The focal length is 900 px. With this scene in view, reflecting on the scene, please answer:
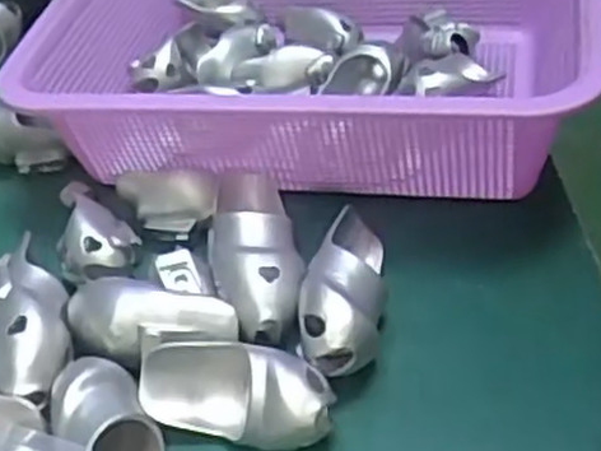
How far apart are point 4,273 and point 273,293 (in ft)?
0.400

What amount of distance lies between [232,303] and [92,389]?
7.0cm

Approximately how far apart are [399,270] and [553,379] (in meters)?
0.089

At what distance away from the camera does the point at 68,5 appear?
523mm

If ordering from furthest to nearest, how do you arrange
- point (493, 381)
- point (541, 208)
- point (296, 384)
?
point (541, 208) → point (493, 381) → point (296, 384)

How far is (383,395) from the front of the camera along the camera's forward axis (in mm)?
381

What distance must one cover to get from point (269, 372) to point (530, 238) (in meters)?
0.156

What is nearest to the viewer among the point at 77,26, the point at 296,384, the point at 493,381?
the point at 296,384

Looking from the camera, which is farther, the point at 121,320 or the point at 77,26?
the point at 77,26

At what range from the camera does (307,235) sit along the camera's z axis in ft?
1.560

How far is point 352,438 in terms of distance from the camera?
367mm

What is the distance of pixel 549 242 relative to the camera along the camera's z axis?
430 mm

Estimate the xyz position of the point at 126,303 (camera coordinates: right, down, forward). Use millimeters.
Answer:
(-74, 33, 386)

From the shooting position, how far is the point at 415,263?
0.436 m

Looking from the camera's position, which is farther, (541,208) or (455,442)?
(541,208)

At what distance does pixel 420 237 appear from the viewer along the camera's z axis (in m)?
0.445

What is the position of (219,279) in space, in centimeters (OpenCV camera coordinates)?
(-3.6, 2.4, 40.1)

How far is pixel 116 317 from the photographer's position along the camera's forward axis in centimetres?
38.3

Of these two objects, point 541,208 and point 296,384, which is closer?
point 296,384

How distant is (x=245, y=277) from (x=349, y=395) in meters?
0.067

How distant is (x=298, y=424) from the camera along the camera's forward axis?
343 mm

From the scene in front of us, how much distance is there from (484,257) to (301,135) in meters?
0.109

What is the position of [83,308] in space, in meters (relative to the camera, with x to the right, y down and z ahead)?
(-0.096, 0.037, 0.398)
